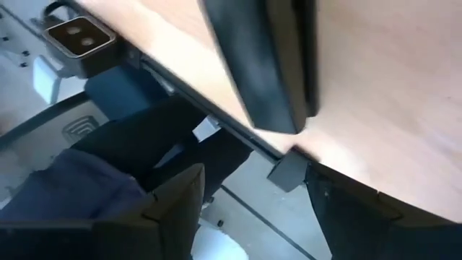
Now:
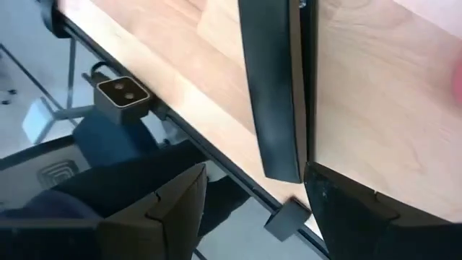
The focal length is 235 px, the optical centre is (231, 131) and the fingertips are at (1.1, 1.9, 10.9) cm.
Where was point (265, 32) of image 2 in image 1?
out of view
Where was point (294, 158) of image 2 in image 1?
[287, 108]
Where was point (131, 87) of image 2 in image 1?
[88, 29]
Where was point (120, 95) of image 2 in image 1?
[77, 42]
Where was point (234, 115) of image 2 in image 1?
[214, 51]
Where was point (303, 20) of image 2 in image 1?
out of view
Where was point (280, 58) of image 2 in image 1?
out of view
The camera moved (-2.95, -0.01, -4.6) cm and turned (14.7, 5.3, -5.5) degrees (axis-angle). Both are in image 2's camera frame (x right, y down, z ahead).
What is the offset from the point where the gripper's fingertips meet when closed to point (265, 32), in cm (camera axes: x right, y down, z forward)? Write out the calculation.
In image 1: out of view, so can't triangulate
Estimated depth ≈ 13.2 cm
Right of the camera = (x − centre x) × depth / focal length = (265 − 231) × 13.2 / 235 = 1.9 cm
Down from the camera = (y − centre y) × depth / focal length = (32 − 131) × 13.2 / 235 = -5.6 cm
Offset = (right, down, depth) − fingertips = (1.9, -5.6, 13.2) − (1.1, 1.9, 10.9) = (0.8, -7.5, 2.3) cm
Between the fingers? no
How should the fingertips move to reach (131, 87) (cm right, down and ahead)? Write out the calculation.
In image 1: (88, 29)
Lens distortion: small
Corrected for the turn = (88, 29) rotated by (-14.7, -5.3, 5.5) degrees = (78, 77)
Parallax in x = 78 − 131 = -53 px
Pixels from centre = 78 − 231 = -153 px
Depth = (focal length × move right − pixels from centre × move ahead) / parallax = (235 × (-2.95) − (-153) × (-4.6)) / (-53) = (-693.25 − 703.8) / (-53) = -1397.05 / (-53) = 26.4 cm
Right of the camera ≈ -11.4 cm
Down from the camera ≈ -5.1 cm
Offset = (right, down, depth) − fingertips = (-11.4, -5.1, 26.4) − (1.1, 1.9, 10.9) = (-12.5, -7.0, 15.5) cm
Between the fingers? no
